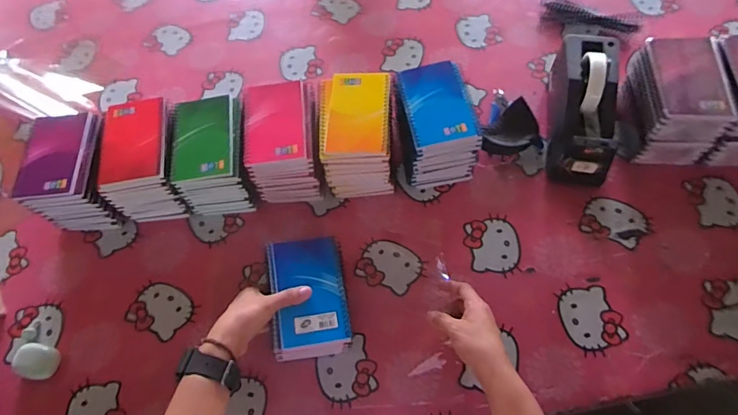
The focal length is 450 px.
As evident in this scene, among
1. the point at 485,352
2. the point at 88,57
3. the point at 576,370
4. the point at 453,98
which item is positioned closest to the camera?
the point at 485,352

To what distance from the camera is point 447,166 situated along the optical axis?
0.636 metres

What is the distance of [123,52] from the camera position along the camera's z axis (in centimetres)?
83.1

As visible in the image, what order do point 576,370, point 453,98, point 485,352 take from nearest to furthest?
point 485,352 → point 576,370 → point 453,98

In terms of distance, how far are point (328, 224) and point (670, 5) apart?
2.320ft

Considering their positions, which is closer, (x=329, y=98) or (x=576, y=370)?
(x=576, y=370)

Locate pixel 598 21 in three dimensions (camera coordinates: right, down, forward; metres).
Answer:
(0.399, -0.323, 0.786)

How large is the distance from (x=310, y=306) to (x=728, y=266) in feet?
1.797

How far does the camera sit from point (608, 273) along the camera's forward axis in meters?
0.600

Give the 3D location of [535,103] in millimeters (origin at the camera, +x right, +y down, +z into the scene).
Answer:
(266, -167, 724)

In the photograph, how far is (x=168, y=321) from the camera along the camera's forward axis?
2.008 feet

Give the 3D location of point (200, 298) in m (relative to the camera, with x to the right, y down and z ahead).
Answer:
(-0.233, 0.125, 0.624)

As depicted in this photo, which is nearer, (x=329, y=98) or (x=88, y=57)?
(x=329, y=98)

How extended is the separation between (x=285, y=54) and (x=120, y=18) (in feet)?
1.103

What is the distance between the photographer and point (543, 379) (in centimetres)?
55.1

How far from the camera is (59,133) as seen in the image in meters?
0.628

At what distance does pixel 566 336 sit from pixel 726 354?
18.9cm

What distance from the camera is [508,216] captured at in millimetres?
647

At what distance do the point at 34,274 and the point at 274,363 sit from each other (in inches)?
15.22

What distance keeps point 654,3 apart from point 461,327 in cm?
69.4

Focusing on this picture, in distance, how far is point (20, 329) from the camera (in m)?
0.615

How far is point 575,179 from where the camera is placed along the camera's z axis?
0.646 m
